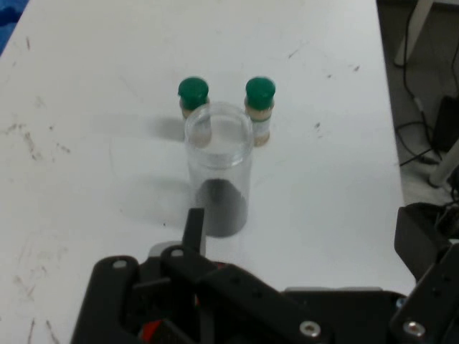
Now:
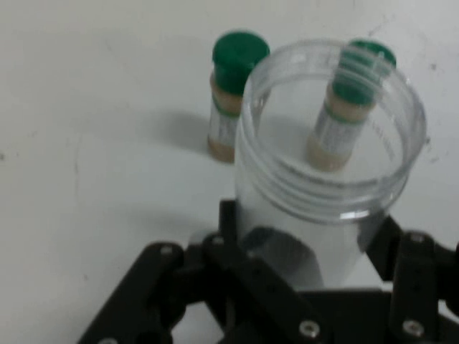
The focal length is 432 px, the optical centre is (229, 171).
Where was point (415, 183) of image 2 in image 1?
[306, 151]
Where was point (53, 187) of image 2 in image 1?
[99, 167]
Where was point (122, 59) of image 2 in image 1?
[132, 87]
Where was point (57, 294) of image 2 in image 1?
[108, 221]
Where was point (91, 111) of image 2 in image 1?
[116, 122]
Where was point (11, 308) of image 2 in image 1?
[86, 229]
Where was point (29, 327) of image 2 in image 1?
[96, 237]
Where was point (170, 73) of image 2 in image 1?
[161, 94]
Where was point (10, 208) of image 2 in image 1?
[78, 180]
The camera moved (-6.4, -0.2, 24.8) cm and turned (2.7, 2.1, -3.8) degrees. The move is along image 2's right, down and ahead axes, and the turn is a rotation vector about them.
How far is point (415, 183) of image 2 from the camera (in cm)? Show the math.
Match in image 1: (306, 151)
Lens distortion: small
With the camera's turn undone = (306, 151) rotated by (-2.7, -2.1, 3.8) degrees = (290, 176)
Parallax in x = 290 - 415 = -125 px
Pixels from centre = 290 - 229 = 61 px
Depth = (focal length · move right - pixels from centre · move ahead) / parallax = (432 · (-6.4) - 61 · 24.8) / (-125) = (-2764.8 - 1512.8) / (-125) = -4277.6 / (-125) = 34.2 cm
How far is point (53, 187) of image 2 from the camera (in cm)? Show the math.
Match in image 1: (99, 167)
Lens distortion: small
With the camera's turn undone = (99, 167) rotated by (-2.7, -2.1, 3.8) degrees = (81, 178)
Parallax in x = 81 - 53 = 28 px
Pixels from centre = 81 - 229 = -148 px
Depth = (focal length · move right - pixels from centre · move ahead) / parallax = (432 · (-6.4) - (-148) · 24.8) / 28 = (-2764.8 - (-3670.4)) / 28 = 905.6 / 28 = 32.3 cm
